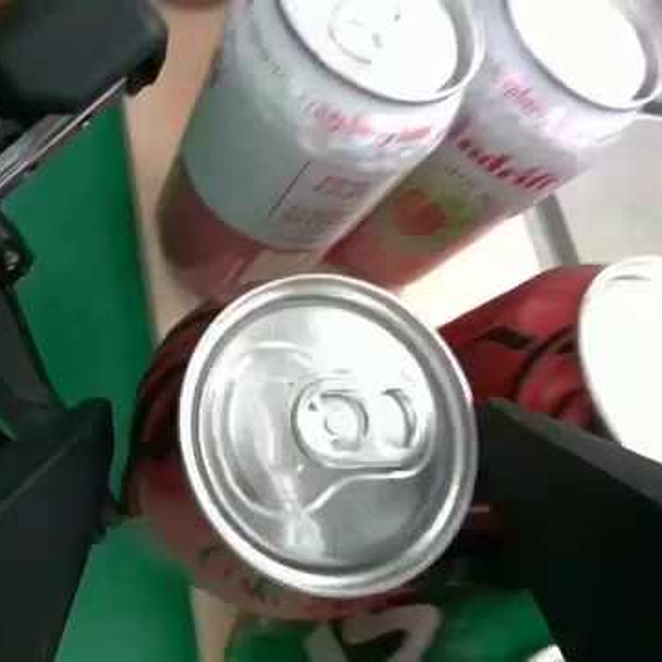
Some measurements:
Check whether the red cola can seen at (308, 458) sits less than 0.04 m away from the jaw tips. yes
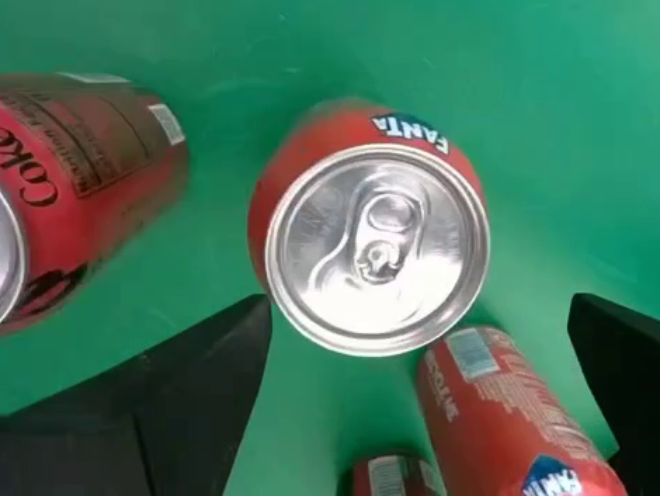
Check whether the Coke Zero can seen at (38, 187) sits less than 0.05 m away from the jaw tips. no
